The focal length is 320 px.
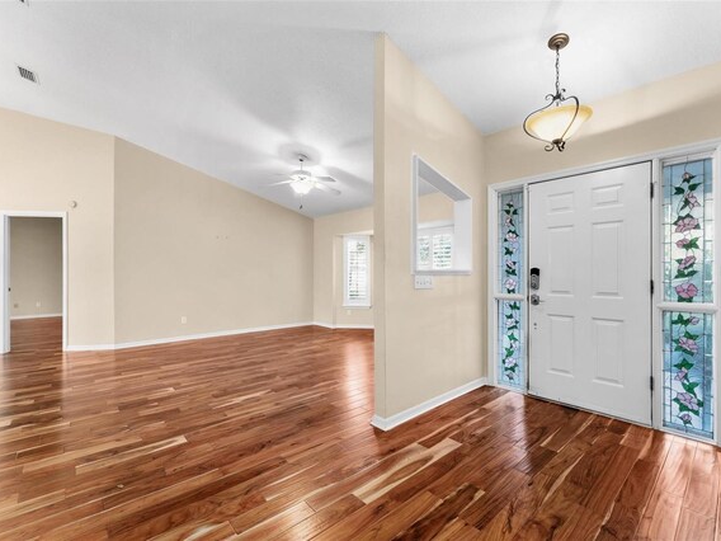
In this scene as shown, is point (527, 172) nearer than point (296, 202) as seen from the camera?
Yes

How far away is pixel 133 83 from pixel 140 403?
3587 millimetres

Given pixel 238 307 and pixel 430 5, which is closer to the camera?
pixel 430 5

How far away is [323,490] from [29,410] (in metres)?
2.91

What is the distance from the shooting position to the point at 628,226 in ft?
8.70

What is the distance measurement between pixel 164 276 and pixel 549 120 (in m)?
6.20

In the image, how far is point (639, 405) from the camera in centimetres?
259

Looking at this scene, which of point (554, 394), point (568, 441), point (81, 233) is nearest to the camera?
point (568, 441)

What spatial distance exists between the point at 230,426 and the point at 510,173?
357cm

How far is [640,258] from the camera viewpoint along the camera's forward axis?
2.60m

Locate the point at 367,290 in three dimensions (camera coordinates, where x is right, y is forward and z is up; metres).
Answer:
(0.16, 7.73, -0.48)

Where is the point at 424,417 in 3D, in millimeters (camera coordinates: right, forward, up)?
(535, 2685, -1232)

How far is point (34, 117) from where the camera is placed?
5.01 meters

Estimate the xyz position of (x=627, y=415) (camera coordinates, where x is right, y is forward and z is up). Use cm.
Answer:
(220, 264, -120)

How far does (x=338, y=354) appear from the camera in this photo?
16.1 feet

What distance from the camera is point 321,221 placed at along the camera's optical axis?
7983 millimetres

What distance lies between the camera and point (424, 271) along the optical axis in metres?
2.84

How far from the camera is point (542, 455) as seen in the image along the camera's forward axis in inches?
83.9

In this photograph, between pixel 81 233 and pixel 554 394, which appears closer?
pixel 554 394

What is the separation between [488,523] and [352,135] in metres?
3.93

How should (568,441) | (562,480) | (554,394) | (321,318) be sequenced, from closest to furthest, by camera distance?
(562,480)
(568,441)
(554,394)
(321,318)

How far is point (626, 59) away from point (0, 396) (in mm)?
6231

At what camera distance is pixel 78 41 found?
3.17 metres
